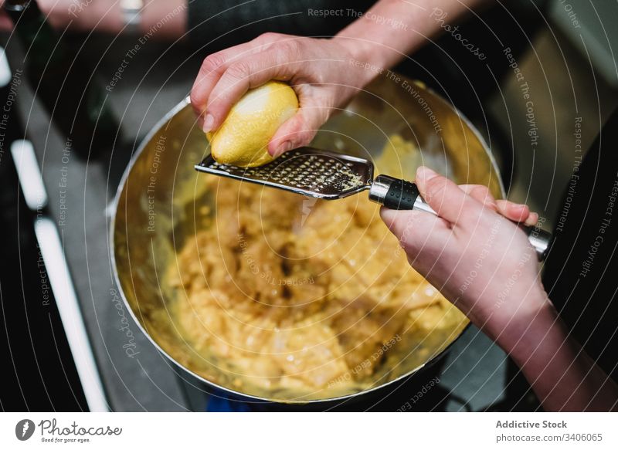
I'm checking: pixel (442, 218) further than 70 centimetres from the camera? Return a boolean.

false

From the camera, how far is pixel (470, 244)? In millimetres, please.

416 millimetres

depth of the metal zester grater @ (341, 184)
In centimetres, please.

43.6 centimetres

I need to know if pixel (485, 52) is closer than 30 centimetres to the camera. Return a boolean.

false

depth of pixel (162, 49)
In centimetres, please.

49.7 centimetres

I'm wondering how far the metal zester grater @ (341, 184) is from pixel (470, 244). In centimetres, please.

9.3 centimetres

